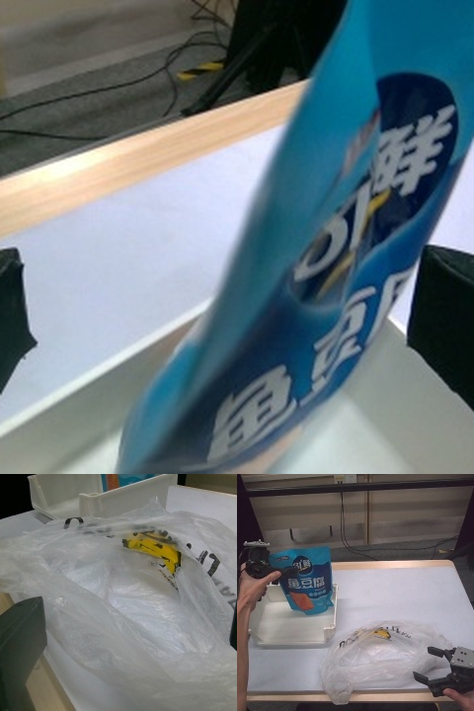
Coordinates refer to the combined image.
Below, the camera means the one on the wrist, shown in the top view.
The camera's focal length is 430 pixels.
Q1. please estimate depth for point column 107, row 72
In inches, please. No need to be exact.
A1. Its depth is about 63 in.

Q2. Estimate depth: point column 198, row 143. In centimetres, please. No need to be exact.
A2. Point column 198, row 143 sits about 45 cm away.

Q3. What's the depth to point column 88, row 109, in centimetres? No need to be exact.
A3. Looks like 143 cm.

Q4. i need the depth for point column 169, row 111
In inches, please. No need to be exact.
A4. Somewhere near 61 in.

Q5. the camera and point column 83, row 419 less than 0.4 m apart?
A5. Yes

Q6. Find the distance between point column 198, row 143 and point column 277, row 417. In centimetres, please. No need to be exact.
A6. My estimate is 34 cm.

